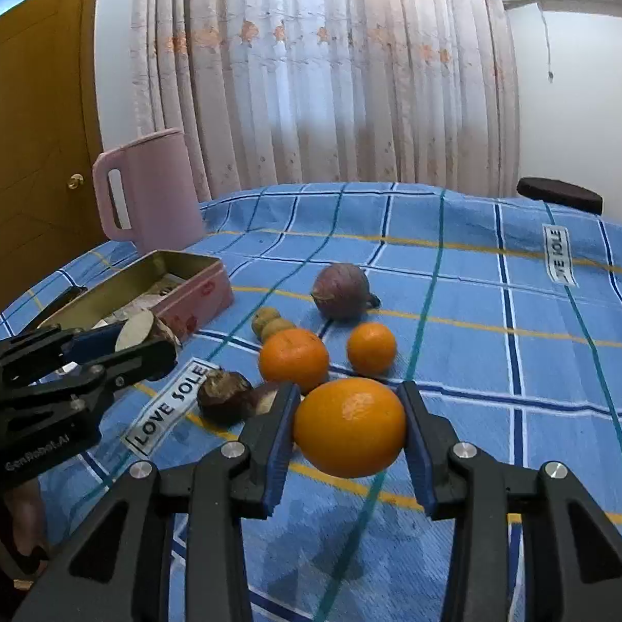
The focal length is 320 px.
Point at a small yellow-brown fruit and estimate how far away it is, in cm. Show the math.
Pixel: (266, 314)
Edges: (253, 331), (273, 307)
Apparent span = √((273 - 253)² + (331 - 307)²) = 31 px
Physical span ≈ 2.6 cm
Distance = focal length × physical span / apparent span = 320 × 2.6 / 31 = 26.8 cm
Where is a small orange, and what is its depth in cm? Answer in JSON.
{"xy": [348, 426], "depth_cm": 9.0}
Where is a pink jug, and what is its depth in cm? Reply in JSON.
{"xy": [155, 164], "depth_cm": 40.9}
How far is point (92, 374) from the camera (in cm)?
10.4
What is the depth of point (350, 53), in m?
1.071
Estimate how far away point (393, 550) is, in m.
0.112
